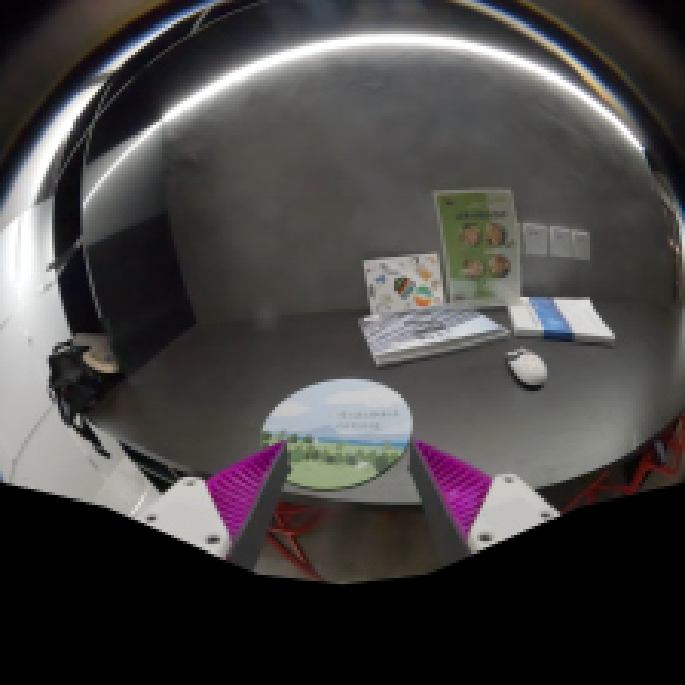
1. Locate a dark desk with one point.
[230, 383]
2. Can you estimate how far the mouse at [527, 368] is from point [496, 142], in mm? No need to be exact. Digits only.
630
3. Find the distance between point [451, 172] and point [399, 304]. In mm, please. No need to be exact. Digits only.
405
